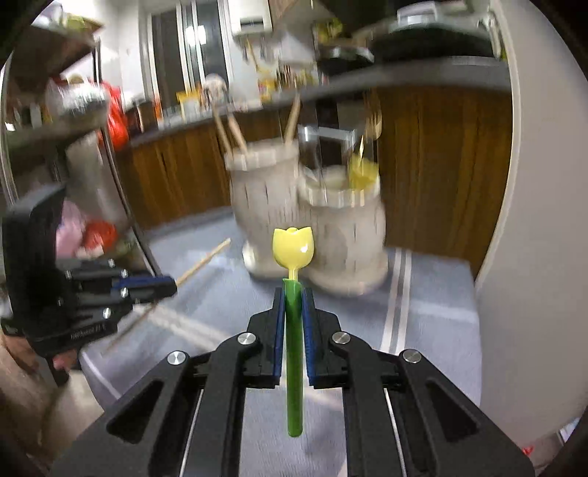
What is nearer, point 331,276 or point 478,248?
point 331,276

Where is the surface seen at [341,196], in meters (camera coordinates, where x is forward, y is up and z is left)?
(0.185, 0.037, -0.043)

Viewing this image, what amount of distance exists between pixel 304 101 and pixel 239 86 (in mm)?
1085

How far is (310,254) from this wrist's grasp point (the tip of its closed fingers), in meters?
0.034

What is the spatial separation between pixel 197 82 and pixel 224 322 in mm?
2210

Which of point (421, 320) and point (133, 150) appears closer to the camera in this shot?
point (421, 320)

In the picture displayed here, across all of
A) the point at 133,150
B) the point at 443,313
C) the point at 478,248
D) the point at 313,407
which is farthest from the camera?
the point at 133,150

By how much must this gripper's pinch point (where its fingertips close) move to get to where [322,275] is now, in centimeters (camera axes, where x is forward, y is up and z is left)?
(11.3, -0.2, -3.4)

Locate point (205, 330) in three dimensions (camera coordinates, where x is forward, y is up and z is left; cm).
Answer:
(22.4, -10.0, 9.4)

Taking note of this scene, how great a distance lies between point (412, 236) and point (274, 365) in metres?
0.539

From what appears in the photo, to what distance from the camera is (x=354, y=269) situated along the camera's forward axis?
22.6 cm

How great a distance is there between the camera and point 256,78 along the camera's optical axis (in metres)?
1.590

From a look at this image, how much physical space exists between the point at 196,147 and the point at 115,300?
1.464 meters

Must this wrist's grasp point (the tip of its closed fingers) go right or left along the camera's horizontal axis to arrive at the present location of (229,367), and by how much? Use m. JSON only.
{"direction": "left", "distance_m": 0.021}

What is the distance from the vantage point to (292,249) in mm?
141

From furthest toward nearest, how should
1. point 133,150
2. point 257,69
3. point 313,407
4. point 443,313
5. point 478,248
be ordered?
1. point 257,69
2. point 133,150
3. point 478,248
4. point 443,313
5. point 313,407

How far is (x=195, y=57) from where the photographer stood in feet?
4.752

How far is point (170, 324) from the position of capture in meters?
0.233

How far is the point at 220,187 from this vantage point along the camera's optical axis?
1.526 meters

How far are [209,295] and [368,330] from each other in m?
0.195

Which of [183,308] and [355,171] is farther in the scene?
[183,308]

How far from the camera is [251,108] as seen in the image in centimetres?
128.2

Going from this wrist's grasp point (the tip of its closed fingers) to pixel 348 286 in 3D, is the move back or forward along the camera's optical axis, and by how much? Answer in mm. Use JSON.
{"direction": "forward", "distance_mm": 98}

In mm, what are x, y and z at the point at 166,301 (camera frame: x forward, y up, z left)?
(267, -83, 169)

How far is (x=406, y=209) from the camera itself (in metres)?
0.509

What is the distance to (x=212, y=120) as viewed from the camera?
127.3 centimetres

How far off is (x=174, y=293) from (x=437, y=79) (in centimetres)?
48.8
